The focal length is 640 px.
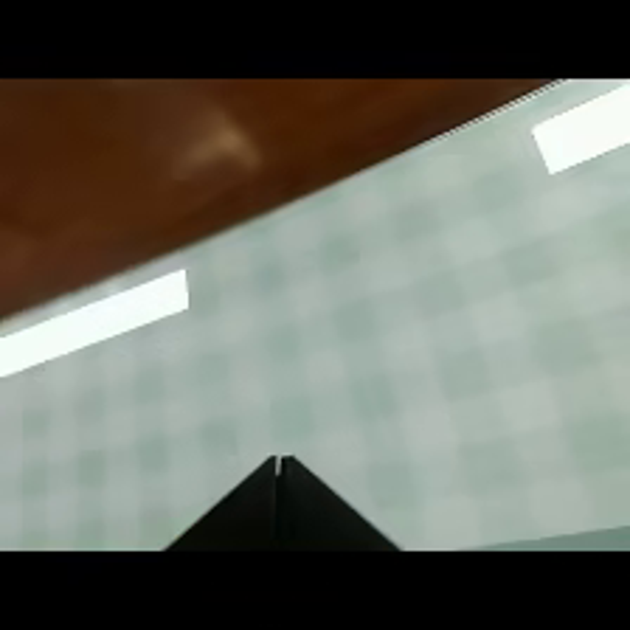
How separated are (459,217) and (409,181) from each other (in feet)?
0.221

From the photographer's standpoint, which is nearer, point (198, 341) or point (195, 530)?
point (195, 530)

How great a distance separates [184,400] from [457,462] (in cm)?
27.9

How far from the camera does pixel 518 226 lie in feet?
1.782

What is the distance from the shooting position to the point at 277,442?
591 millimetres

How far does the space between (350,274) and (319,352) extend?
0.265 feet

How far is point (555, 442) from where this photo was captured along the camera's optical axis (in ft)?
1.584

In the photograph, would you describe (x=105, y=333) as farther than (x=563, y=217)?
Yes

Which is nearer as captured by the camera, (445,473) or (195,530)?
(195,530)

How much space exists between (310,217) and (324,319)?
0.114 m

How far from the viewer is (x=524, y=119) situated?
0.571 metres

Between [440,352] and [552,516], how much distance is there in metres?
0.153

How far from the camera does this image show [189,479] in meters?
0.623

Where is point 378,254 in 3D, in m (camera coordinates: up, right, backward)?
(0.089, 0.098, -0.600)

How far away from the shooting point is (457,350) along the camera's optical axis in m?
0.537

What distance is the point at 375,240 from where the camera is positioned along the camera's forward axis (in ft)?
1.989

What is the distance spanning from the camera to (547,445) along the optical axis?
48.5 cm

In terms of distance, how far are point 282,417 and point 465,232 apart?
0.232 m

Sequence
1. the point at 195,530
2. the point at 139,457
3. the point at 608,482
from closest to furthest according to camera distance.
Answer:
the point at 195,530 < the point at 608,482 < the point at 139,457

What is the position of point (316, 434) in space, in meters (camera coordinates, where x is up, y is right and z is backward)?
(-0.076, 0.038, -0.575)

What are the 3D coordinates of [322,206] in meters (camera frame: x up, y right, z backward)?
(0.144, 0.049, -0.649)

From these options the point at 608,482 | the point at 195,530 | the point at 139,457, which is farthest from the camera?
the point at 139,457

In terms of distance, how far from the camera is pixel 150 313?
0.720 m
